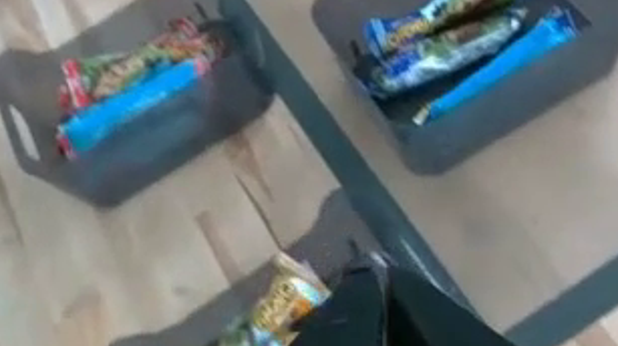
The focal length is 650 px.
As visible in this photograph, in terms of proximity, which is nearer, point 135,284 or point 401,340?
point 401,340

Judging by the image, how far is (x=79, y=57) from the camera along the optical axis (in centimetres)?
55.3

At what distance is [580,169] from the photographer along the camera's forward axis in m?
0.440

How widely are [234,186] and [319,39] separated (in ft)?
0.478

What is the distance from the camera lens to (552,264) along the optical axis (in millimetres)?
416

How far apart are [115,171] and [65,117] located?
0.280 ft

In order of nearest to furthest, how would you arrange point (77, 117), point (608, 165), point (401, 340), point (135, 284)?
point (401, 340) → point (608, 165) → point (135, 284) → point (77, 117)

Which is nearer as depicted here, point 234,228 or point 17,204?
point 234,228

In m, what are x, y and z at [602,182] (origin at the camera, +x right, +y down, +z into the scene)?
(0.197, 0.006, 0.432)

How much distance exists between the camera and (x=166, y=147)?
515 mm

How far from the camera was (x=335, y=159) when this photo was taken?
1.625 feet

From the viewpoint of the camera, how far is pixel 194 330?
413mm

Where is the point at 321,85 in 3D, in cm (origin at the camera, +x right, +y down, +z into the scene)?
(1.0, -7.0, 53.1)

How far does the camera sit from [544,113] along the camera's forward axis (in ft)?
1.530

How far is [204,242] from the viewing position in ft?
1.616

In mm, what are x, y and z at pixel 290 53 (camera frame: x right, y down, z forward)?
(-15, -100, 556)

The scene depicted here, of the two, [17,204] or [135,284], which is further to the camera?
[17,204]

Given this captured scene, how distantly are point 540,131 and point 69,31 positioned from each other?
446 mm

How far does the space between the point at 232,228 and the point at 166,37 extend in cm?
17.9

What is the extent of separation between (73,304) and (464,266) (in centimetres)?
28.9

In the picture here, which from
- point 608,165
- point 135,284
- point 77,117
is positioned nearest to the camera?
point 608,165

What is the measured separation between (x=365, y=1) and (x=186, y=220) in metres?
0.213

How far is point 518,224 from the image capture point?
43.5cm
